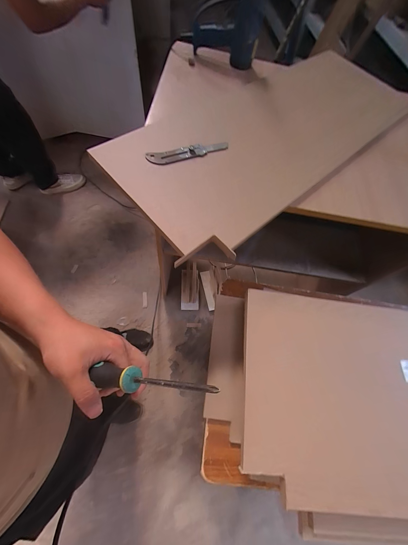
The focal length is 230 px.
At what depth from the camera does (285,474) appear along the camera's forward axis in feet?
1.21

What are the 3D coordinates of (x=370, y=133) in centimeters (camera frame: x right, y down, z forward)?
(43.3, -36.1, 58.9)

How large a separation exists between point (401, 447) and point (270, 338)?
281 mm

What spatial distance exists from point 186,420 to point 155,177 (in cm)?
102.2

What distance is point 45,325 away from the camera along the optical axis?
0.26 metres

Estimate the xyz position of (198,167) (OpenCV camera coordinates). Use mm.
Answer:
(-12, -240, 519)

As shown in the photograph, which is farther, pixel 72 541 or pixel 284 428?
pixel 72 541

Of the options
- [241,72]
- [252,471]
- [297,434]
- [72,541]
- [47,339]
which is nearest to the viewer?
[47,339]

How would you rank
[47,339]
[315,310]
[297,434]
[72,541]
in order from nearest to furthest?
[47,339], [297,434], [315,310], [72,541]

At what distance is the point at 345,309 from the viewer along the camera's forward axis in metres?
0.51

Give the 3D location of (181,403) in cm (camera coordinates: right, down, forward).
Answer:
(-10.6, 61.2, 106.2)

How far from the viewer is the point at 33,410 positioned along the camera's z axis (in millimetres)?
274

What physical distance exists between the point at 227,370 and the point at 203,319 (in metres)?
0.66

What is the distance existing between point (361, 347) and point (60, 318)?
565 millimetres

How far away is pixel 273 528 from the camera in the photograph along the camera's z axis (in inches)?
35.67

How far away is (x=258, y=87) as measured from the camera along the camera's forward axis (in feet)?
2.13

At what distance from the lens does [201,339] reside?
3.903ft

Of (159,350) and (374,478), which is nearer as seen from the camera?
(374,478)

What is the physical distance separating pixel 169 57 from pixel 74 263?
1061 mm

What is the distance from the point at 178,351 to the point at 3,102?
1.31 metres

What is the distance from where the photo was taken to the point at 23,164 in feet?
3.99

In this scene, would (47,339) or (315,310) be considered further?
(315,310)

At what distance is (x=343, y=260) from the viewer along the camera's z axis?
1.02 m
